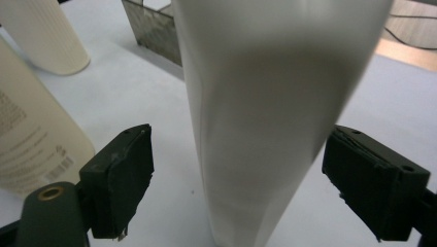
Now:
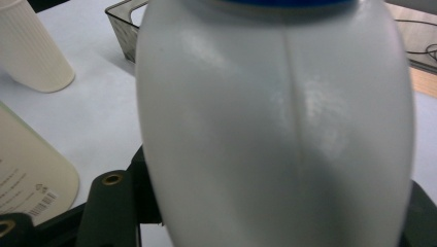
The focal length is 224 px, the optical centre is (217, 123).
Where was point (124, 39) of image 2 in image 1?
[137, 24]
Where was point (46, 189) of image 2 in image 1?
[65, 153]
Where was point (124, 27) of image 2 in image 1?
[137, 11]
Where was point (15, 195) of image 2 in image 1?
[38, 152]
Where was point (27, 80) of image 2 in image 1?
[45, 63]
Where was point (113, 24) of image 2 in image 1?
[127, 9]
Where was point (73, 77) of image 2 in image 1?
[88, 62]
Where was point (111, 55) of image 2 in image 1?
[124, 41]
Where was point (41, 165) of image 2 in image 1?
[61, 128]
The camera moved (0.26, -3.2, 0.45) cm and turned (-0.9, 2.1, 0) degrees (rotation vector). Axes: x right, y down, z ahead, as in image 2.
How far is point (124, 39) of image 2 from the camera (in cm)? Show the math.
Match in image 1: (137, 24)
Lens distortion: small
With the camera's turn undone = (137, 24) rotated by (0.9, -2.1, 0) degrees = (127, 18)
Parallax in y = 18 - 39 = -21 px
Pixels from centre = 18 - 123 = -105 px
Depth = (focal length * move down - pixels from centre * move ahead) / parallax = (224 * (-3.2) - (-105) * 0.45) / (-21) = (-716.8 - (-47.25)) / (-21) = -669.55 / (-21) = 31.9 cm
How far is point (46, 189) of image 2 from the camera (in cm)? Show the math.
Match in image 1: (65, 153)
Lens distortion: small
With the camera's turn undone = (65, 153) rotated by (0.9, -2.1, 0) degrees = (53, 150)
Parallax in y = 150 - 189 = -39 px
Pixels from centre = 150 - 123 = 27 px
Depth = (focal length * move down - pixels from centre * move ahead) / parallax = (224 * (-3.2) - 27 * 0.45) / (-39) = (-716.8 - 12.15) / (-39) = -728.95 / (-39) = 18.7 cm
